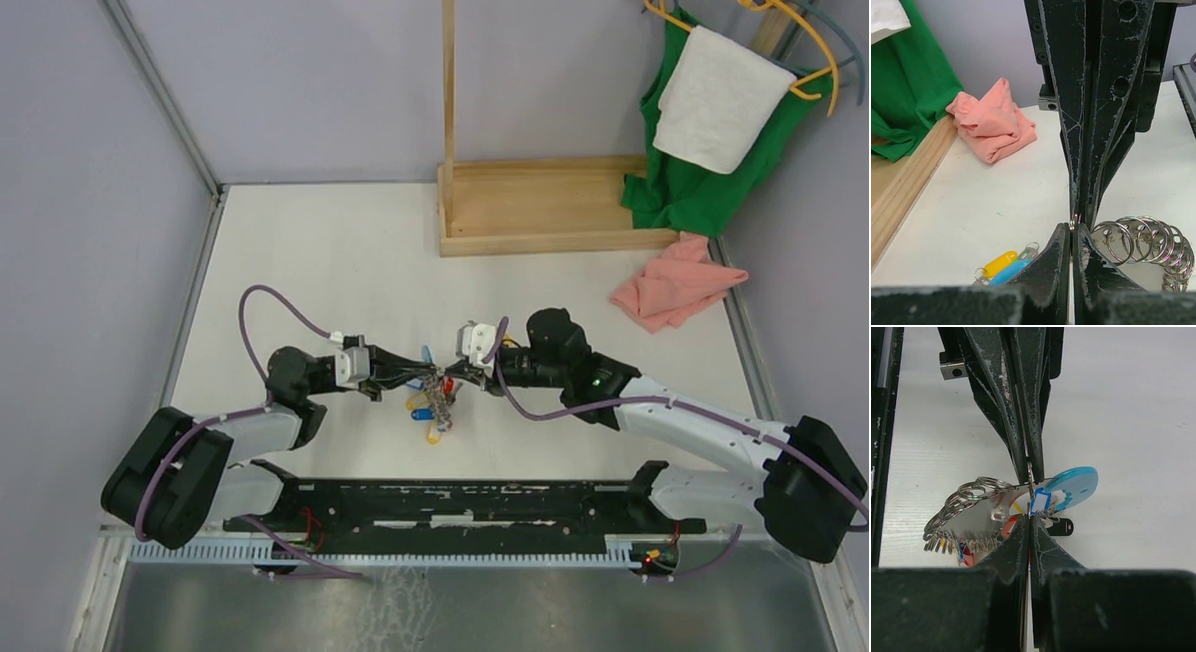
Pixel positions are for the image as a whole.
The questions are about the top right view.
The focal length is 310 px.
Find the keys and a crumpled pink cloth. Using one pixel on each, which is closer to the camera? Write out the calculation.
Keys: pixel (999, 263), depth ≈ 38.9 cm
Crumpled pink cloth: pixel (993, 118), depth ≈ 57.8 cm
Compare the depths: 38.9 < 57.8
Answer: keys
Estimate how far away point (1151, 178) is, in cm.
44.8
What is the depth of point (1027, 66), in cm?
72.2
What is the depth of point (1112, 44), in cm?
13.3
